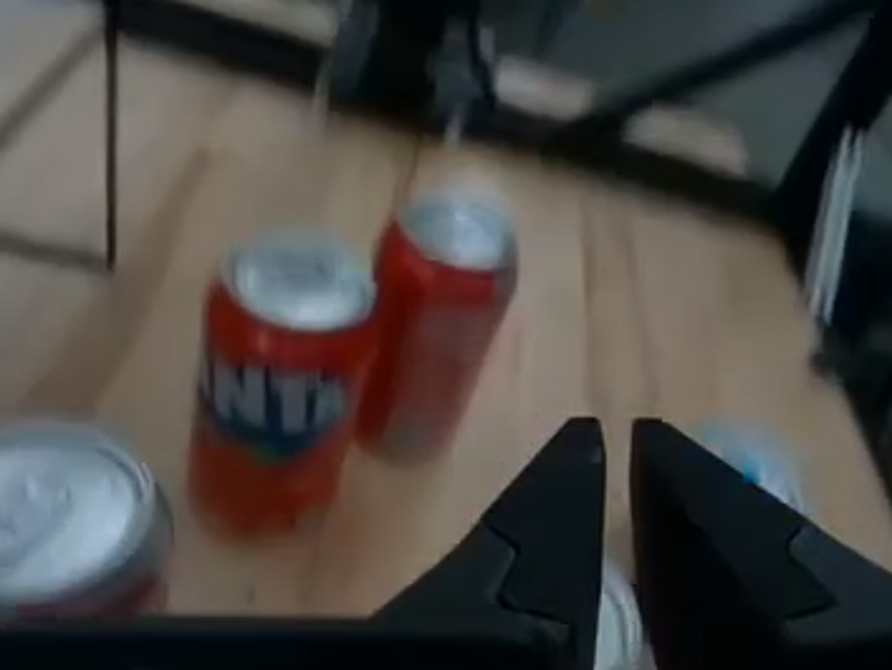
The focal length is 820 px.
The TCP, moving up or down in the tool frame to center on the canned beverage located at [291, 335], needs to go 5 centimeters down.
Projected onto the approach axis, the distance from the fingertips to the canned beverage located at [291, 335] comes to 17 centimeters.
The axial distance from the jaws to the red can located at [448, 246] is 25 centimeters.
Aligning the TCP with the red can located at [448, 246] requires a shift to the left.
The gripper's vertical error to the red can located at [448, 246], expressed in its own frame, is 4 centimeters down.
